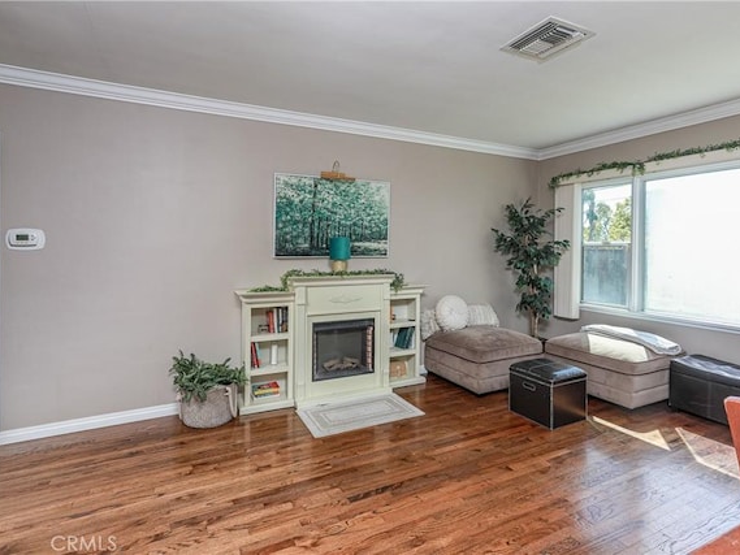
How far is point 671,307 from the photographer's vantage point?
392 cm

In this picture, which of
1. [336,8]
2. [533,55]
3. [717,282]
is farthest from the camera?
[717,282]

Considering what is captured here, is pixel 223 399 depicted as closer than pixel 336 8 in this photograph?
No

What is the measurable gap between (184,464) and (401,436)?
146 cm

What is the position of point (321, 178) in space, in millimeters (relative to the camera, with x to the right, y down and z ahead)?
(-452, -931, 3832)

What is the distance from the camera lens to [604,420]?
3.26 meters

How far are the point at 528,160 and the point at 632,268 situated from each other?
1801mm

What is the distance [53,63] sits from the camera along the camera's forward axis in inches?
108

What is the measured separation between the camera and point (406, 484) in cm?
237

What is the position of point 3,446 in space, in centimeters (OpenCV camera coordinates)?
(-254, 117, 283)

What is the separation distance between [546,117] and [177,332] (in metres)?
3.81

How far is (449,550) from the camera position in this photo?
184cm

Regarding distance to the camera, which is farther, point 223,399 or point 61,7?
point 223,399

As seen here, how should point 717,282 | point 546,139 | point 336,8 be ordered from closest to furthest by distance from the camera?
1. point 336,8
2. point 717,282
3. point 546,139

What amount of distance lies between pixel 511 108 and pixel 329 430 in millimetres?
3086

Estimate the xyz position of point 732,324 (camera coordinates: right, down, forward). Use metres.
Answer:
(3.12, 0.40, 3.46)

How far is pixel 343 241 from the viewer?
149 inches

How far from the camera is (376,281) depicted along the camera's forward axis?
3.80 meters

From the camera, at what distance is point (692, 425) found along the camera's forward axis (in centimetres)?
315

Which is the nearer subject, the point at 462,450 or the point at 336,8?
the point at 336,8

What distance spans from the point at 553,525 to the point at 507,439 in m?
0.93

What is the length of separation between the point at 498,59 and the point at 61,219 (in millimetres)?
3270

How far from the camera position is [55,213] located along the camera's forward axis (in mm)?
2982
